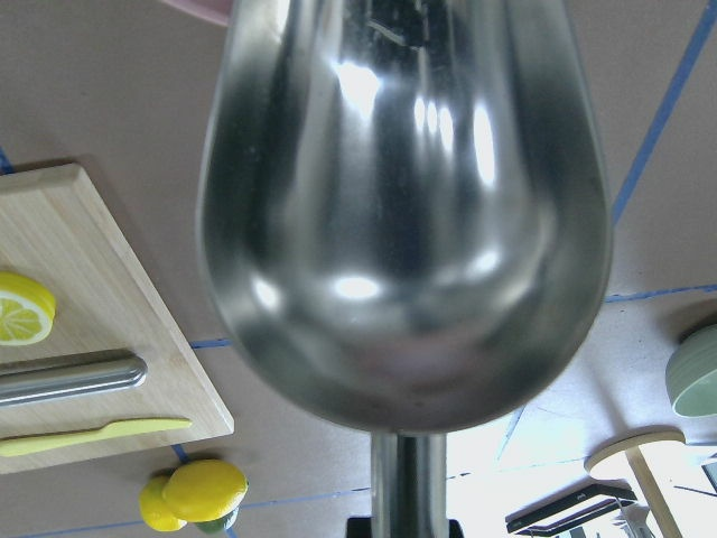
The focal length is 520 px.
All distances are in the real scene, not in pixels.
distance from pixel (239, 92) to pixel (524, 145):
6.5 cm
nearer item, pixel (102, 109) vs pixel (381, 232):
pixel (381, 232)
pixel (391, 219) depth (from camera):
10.9 cm
